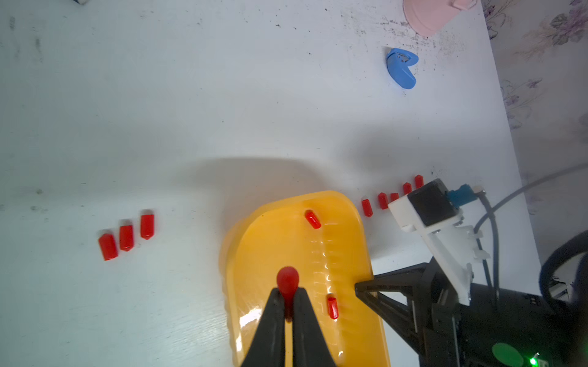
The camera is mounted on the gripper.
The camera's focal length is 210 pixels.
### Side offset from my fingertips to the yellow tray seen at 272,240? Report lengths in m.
left: 0.024 metres

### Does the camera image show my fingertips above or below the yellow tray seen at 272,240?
below

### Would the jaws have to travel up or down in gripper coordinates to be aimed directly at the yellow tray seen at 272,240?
down

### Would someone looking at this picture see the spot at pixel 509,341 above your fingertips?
no

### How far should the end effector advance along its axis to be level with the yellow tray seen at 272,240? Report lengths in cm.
around 13.6 centimetres

